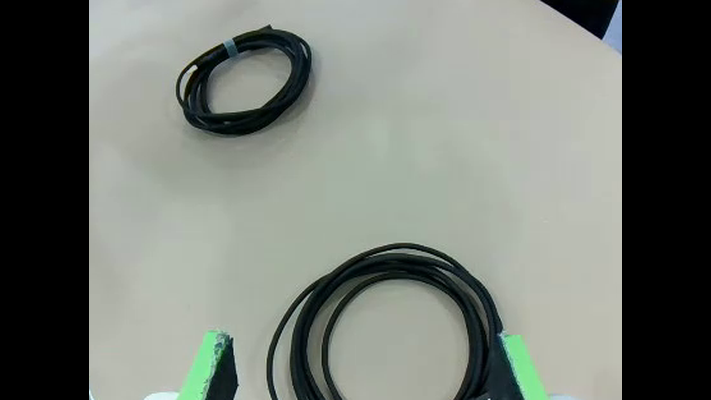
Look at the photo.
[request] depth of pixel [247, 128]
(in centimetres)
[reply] 42.4 cm.
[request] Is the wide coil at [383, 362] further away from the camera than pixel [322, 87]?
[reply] No.
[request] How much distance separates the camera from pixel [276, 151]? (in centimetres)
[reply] 41.4 cm.
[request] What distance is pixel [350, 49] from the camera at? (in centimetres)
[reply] 46.3 cm.
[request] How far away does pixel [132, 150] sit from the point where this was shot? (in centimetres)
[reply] 44.9 cm.
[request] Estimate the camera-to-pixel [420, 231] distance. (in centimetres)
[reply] 35.6 cm.
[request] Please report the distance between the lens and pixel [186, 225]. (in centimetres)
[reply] 39.1 cm.
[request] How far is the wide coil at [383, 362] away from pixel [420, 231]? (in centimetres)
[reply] 10.5 cm.
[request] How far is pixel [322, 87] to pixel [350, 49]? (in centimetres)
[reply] 5.8 cm.
